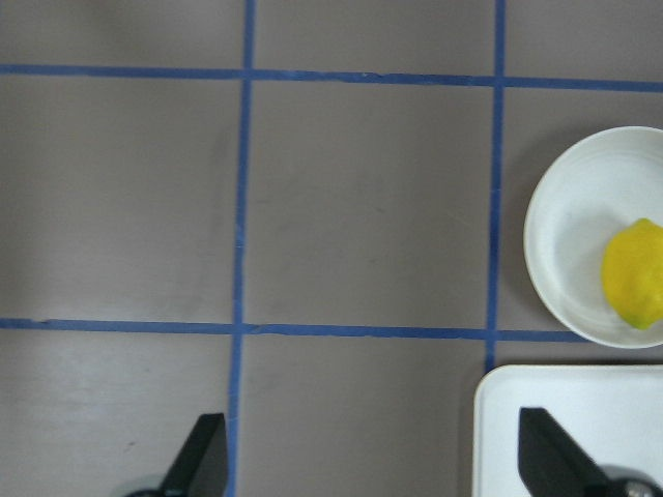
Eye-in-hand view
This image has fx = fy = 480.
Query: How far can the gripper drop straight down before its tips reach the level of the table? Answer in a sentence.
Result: The tool tip's height over the table is 0.288 m.
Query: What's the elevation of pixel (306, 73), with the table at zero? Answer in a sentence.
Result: Measured up from the table, pixel (306, 73) is at 0.000 m.
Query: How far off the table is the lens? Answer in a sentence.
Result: The lens's height over the table is 0.448 m.
